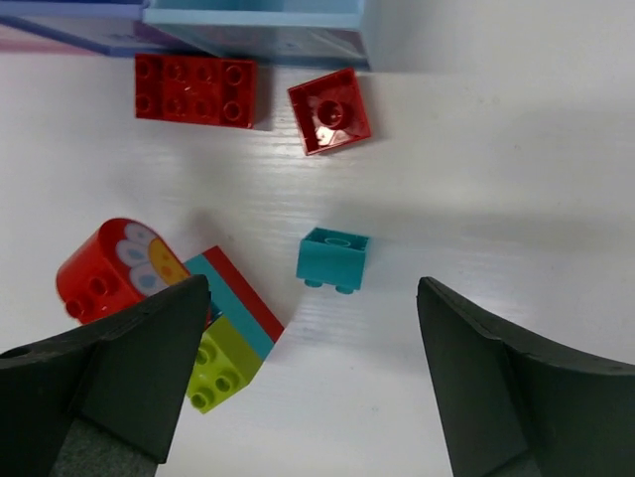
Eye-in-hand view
jaw tips to the light blue bin at pixel (320, 34) forward along the gripper's axis: 5.5 centimeters
the red lego at pixel (194, 89) offset from the jaw tips along pointing direction: 9.4 centimeters
the red lego at pixel (194, 89) L/R of the gripper: left
lateral gap from the jaws to the light blue bin at pixel (320, 34): right by 0.4 centimeters
